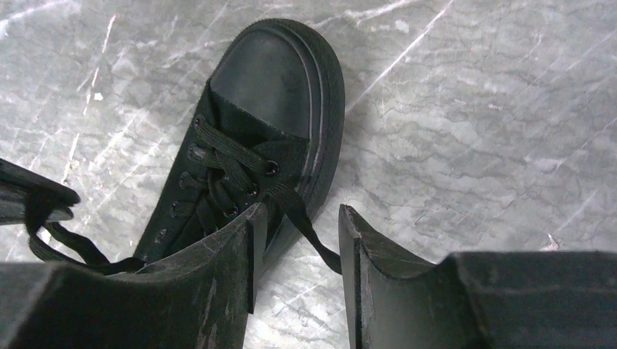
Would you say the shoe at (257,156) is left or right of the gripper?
Left
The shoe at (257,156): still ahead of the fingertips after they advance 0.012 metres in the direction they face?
Yes
